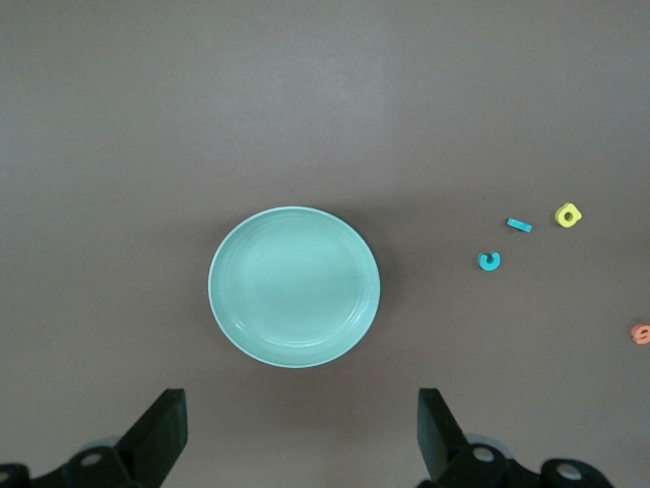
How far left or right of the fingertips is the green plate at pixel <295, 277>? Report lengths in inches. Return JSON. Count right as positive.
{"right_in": -1.2}
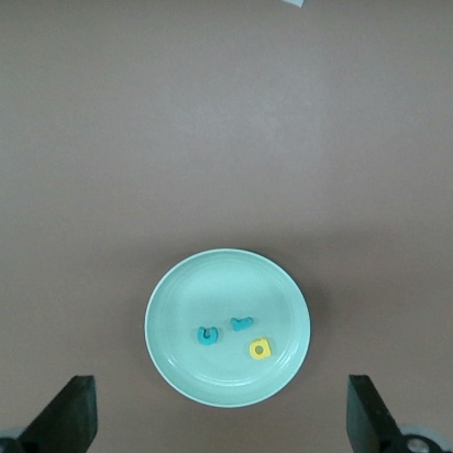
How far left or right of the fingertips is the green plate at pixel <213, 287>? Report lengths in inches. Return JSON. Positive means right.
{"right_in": -1.4}
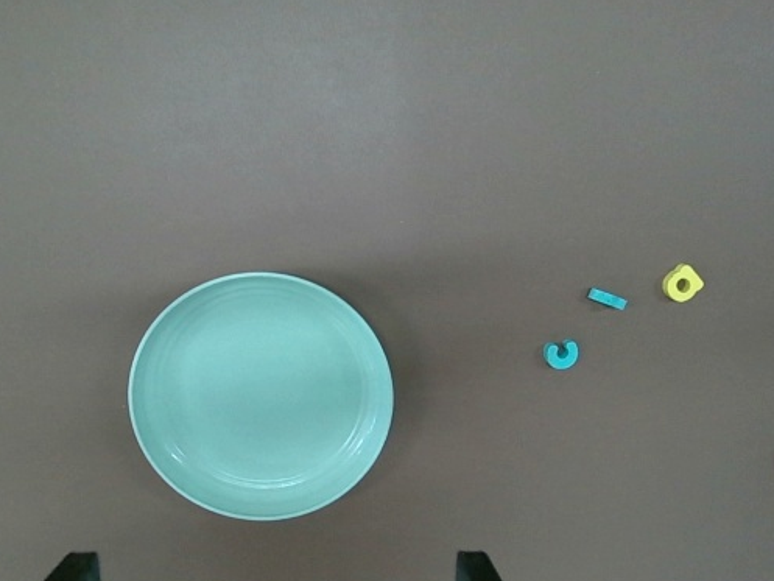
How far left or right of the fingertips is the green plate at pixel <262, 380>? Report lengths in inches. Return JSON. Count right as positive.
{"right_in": -1.3}
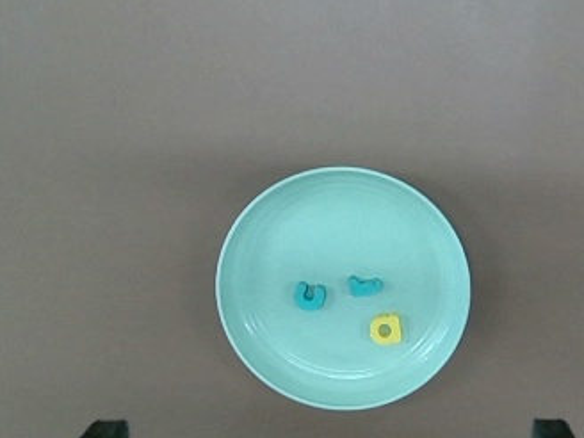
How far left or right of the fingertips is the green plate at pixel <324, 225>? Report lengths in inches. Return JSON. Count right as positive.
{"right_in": -1.2}
